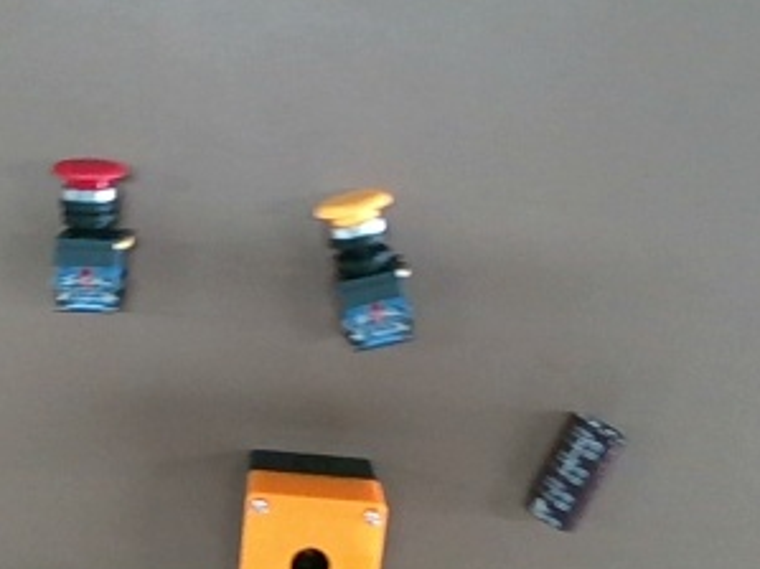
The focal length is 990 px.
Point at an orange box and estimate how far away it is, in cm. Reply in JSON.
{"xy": [311, 509], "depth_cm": 51.3}
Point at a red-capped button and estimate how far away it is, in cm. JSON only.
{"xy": [80, 171], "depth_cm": 50.6}
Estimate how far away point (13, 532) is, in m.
0.585
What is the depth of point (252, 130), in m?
0.525
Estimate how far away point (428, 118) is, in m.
0.521
